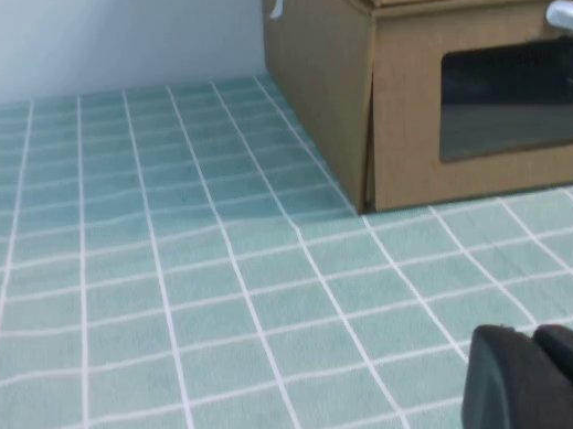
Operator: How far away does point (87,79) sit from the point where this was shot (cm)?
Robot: ~66.8cm.
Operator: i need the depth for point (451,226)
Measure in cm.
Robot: ~43.7cm.
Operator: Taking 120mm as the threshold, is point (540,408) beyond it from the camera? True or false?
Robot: False.
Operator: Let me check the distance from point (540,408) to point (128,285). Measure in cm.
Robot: ~32.6cm.
